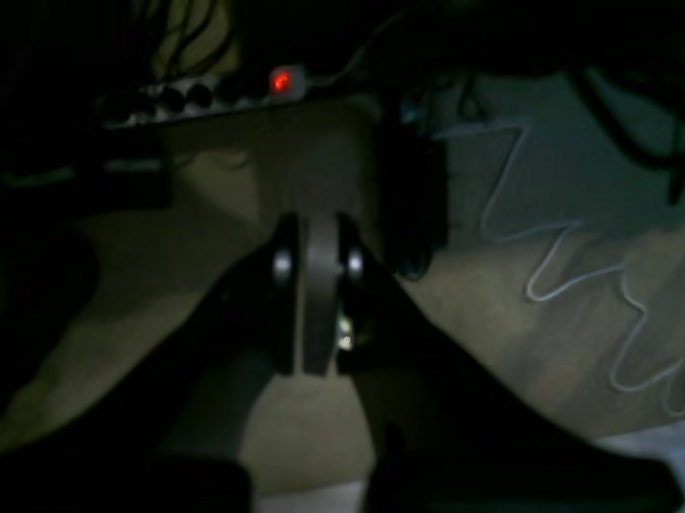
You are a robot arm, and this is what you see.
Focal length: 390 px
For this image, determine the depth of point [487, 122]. About 321 mm
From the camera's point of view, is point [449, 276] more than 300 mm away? Yes
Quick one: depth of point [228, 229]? About 290 mm
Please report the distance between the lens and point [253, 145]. About 276 mm
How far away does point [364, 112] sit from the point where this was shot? About 284 mm
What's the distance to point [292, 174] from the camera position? About 288 mm
